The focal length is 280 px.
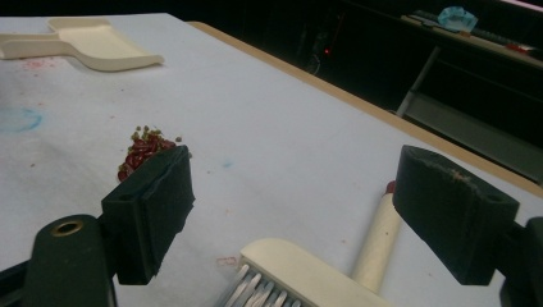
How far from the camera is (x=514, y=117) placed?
135.1 cm

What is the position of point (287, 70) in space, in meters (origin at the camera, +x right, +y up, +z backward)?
(0.033, 0.165, -0.558)

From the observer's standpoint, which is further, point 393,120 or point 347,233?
point 393,120

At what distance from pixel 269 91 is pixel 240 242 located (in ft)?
0.92

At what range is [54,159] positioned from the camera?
236 millimetres

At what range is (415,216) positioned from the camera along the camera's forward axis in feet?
0.28

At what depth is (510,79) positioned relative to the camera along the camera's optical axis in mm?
1296

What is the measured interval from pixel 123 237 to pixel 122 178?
0.19 metres

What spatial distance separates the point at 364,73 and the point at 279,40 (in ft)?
2.15

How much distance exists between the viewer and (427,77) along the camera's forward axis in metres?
1.50

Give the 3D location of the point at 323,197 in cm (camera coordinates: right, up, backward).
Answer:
(5.1, -4.4, -27.3)

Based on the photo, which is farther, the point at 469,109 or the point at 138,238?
the point at 469,109

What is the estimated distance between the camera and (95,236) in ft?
0.19

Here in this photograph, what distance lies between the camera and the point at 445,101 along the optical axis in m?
1.50

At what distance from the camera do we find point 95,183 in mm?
226

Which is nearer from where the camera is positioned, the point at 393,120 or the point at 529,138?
the point at 393,120

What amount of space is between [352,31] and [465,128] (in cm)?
91.7
